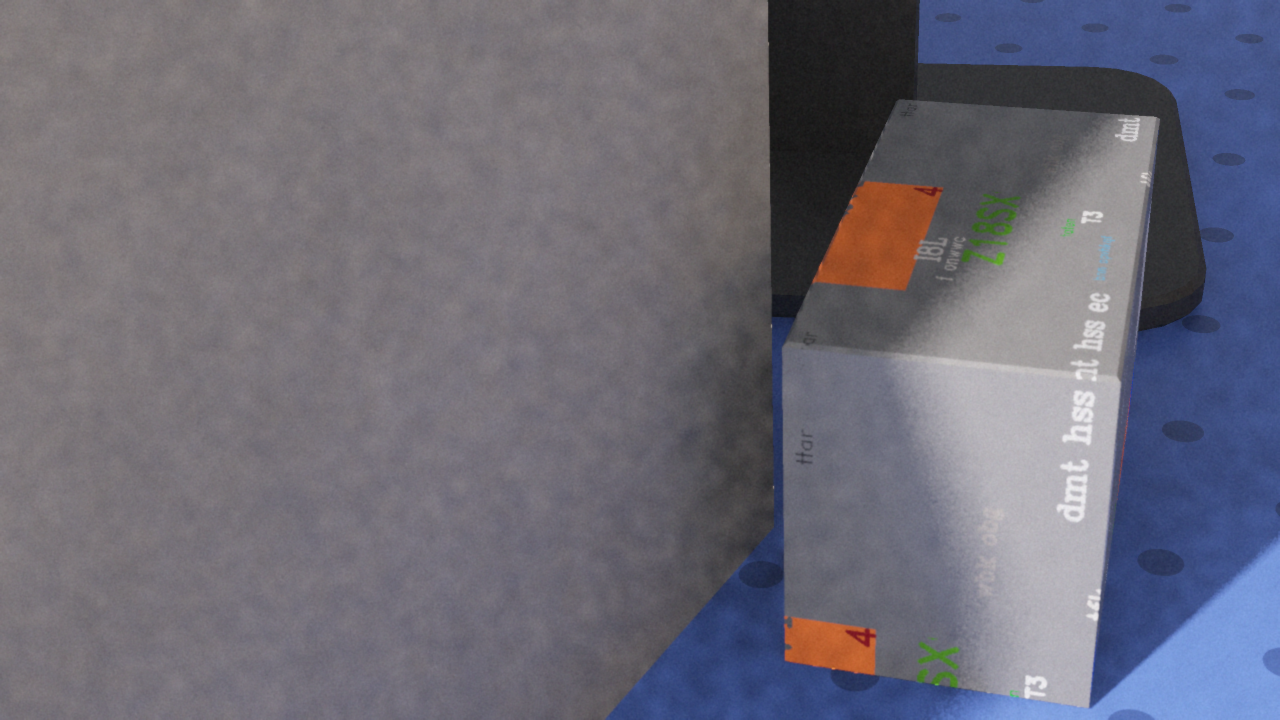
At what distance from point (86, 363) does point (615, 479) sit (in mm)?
141

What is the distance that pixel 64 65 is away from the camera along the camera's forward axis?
20.5 cm

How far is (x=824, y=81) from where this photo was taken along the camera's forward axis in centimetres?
55.8

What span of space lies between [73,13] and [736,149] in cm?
17.2

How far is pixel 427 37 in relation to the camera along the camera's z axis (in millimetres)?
263

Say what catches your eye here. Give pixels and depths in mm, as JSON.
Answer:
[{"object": "box", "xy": [967, 400], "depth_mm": 331}]

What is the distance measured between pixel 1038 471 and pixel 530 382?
0.096m

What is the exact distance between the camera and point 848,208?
38.4 cm

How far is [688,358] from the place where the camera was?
35.9 centimetres

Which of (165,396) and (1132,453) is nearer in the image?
(165,396)

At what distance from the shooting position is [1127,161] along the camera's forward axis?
39.8cm

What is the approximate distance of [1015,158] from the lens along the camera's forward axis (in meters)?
0.402

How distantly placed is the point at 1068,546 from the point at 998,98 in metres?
0.289

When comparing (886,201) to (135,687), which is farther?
(886,201)

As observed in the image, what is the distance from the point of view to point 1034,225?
373 mm

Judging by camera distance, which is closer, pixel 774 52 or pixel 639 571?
pixel 639 571

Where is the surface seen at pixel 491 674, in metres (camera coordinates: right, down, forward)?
(-0.026, 0.055, 0.319)

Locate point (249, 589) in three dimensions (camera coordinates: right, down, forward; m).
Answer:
(-0.054, 0.032, 0.255)
